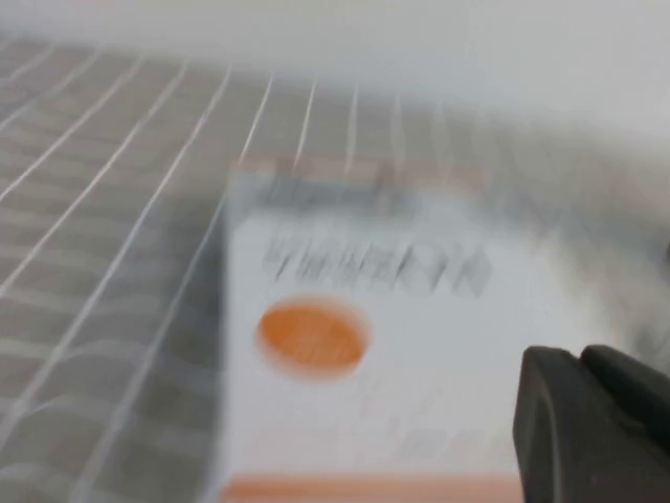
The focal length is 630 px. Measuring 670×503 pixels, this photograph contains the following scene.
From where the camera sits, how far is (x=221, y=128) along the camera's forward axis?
2.220 ft

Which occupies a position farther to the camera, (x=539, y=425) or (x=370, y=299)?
(x=370, y=299)

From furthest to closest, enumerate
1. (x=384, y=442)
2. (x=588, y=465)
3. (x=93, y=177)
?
(x=93, y=177) → (x=384, y=442) → (x=588, y=465)

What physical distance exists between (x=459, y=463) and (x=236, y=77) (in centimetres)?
63.4

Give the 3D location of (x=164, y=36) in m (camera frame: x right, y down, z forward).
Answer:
(-0.189, -0.259, 0.738)

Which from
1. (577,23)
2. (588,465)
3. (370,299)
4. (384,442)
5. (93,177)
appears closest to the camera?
(588,465)

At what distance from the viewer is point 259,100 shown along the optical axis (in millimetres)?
776

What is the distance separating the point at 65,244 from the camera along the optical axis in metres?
0.435

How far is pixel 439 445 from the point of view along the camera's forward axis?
27.0cm

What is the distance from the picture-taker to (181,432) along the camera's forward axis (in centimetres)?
31.3

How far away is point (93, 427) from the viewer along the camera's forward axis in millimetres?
303

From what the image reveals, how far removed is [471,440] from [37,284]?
10.76 inches

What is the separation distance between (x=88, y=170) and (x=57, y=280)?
6.52 inches

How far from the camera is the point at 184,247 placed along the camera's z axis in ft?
1.509

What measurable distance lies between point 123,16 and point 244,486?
647 mm

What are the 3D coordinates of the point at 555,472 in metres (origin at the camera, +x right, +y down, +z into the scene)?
(0.023, 0.021, 0.064)

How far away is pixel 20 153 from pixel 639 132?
2.210 feet

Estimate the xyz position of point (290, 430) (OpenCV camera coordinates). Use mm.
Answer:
(-15, 69, 259)

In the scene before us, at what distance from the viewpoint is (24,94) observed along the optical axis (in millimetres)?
652

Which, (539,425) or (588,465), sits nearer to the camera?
(588,465)

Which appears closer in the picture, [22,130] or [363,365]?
[363,365]

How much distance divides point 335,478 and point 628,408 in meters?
0.172

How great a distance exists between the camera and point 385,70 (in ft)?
2.437
